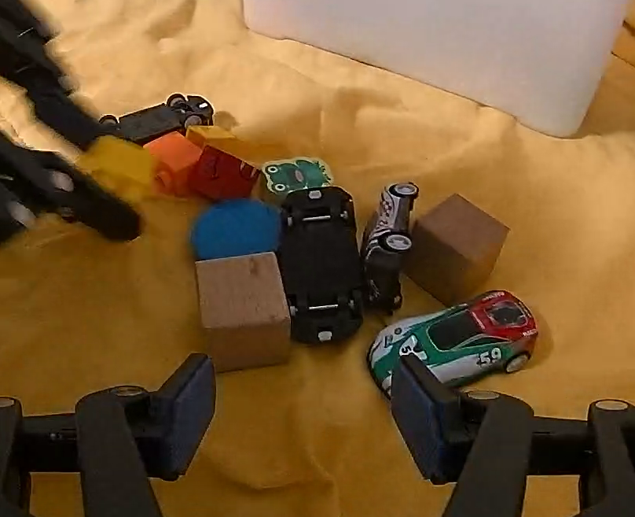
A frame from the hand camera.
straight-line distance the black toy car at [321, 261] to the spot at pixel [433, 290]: 45 mm
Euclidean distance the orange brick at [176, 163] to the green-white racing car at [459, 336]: 135 mm
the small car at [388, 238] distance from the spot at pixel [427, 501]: 88 mm
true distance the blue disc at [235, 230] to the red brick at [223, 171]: 28 mm
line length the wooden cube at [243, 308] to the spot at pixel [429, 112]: 181 mm
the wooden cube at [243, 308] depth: 179 mm
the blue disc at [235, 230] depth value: 225 mm
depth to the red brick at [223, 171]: 236 mm
